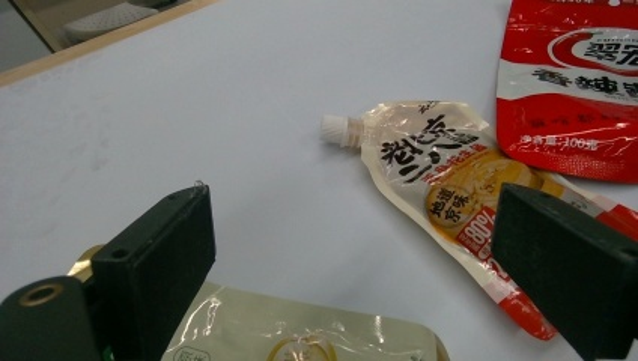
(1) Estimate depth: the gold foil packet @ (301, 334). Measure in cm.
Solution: That's 15.1 centimeters.
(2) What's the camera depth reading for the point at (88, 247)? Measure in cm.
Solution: Its depth is about 19.4 centimeters.
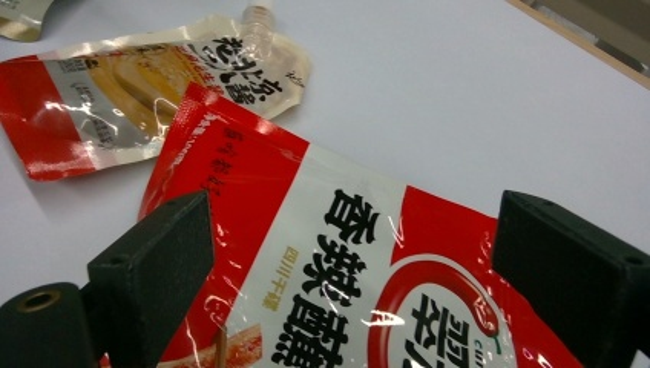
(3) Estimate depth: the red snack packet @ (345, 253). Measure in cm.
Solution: That's 14.8 centimeters.
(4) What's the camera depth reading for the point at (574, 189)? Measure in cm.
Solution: Its depth is about 21.4 centimeters.
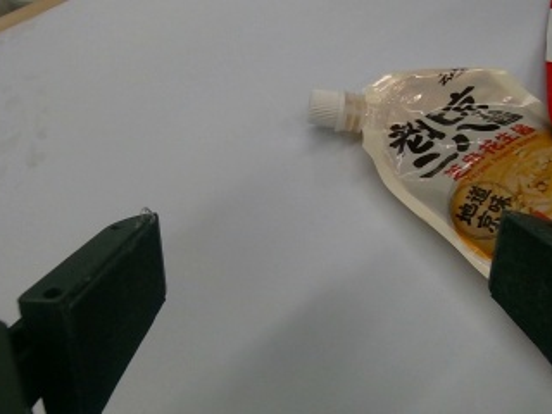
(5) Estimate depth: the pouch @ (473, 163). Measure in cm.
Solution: That's 15.4 centimeters.
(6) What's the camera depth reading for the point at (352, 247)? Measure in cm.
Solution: Its depth is about 15.8 centimeters.
